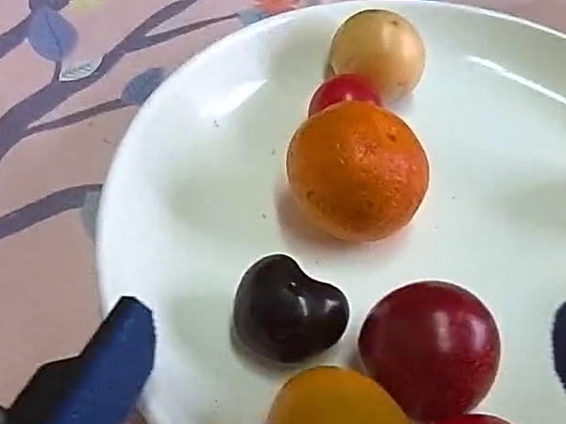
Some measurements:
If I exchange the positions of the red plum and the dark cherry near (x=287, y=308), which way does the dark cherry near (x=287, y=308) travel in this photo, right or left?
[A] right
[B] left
A
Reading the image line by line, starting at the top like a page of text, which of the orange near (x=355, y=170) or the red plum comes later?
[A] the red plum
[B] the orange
A
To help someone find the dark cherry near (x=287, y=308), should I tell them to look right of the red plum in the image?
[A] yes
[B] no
B
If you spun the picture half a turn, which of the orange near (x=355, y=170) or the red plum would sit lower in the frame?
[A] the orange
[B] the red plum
A
